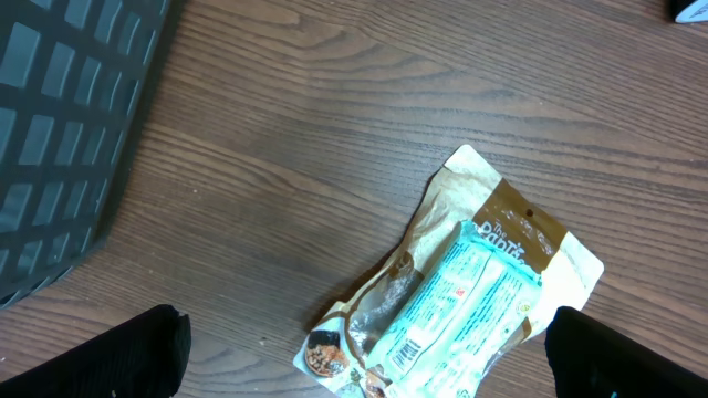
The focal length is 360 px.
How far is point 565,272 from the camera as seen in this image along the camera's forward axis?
0.928 ft

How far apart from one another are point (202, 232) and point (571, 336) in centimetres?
28.0

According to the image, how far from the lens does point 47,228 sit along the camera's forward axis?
0.205 m

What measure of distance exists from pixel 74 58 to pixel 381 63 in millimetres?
202

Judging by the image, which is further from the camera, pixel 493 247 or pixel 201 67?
pixel 201 67

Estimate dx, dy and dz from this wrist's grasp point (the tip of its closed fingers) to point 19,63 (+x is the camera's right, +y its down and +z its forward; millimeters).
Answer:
(-142, -92, 56)

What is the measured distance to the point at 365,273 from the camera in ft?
0.996

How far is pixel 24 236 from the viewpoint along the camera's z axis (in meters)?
0.191

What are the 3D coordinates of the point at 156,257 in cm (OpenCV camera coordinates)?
(-16.7, 4.8, 30.0)

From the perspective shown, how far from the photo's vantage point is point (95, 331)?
303 mm

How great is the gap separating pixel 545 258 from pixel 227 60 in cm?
30.0

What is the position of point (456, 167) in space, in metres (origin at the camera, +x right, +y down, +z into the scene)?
(0.083, -0.027, 0.295)

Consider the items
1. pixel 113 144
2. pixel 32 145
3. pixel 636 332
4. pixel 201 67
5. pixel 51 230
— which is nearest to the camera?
pixel 32 145

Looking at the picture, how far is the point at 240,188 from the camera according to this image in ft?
0.976

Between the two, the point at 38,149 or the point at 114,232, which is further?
the point at 114,232

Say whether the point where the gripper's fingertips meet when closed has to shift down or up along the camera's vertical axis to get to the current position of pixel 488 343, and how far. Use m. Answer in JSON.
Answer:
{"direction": "down", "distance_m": 0.066}

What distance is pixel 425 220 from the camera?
0.930 ft

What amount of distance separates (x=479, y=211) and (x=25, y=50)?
11.04 inches

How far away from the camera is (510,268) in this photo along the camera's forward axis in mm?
254

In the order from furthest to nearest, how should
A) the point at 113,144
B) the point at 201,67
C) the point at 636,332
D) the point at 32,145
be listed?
the point at 636,332 → the point at 201,67 → the point at 113,144 → the point at 32,145

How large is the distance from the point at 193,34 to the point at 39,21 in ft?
0.479

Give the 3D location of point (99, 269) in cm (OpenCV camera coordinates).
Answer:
(-21.6, 5.8, 30.0)

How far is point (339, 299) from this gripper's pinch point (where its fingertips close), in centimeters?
21.6

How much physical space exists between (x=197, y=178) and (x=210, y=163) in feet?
0.056

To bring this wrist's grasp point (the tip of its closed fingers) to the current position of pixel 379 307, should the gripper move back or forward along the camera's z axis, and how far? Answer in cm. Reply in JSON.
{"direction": "forward", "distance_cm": 17.6}

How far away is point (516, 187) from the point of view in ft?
0.988
